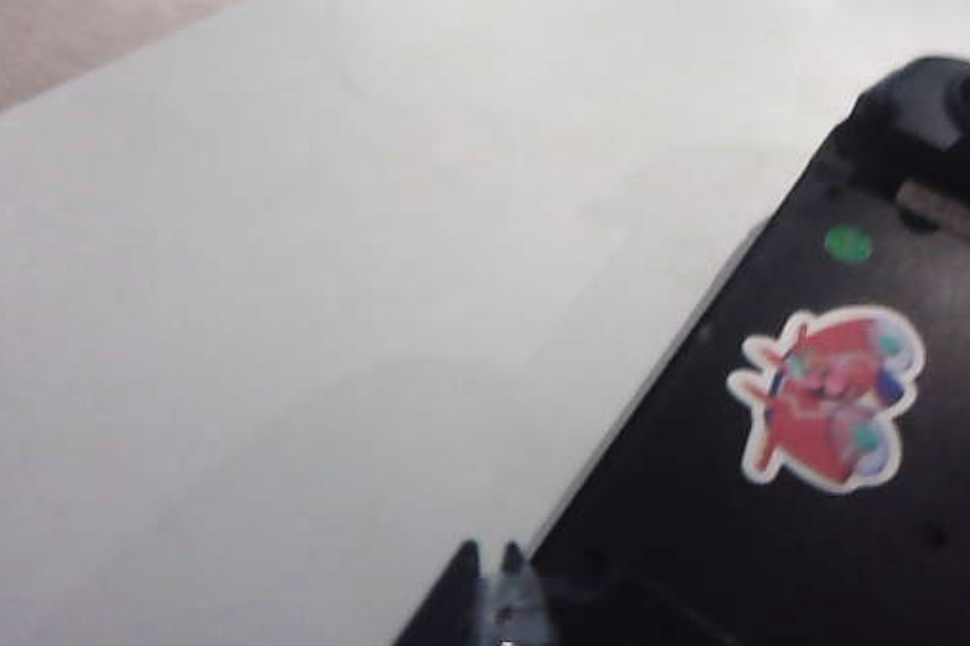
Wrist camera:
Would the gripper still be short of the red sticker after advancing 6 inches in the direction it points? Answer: nope
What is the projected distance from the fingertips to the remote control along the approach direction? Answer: 2.0 inches
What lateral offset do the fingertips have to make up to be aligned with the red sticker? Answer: right by 2.4 inches
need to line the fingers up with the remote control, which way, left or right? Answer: right
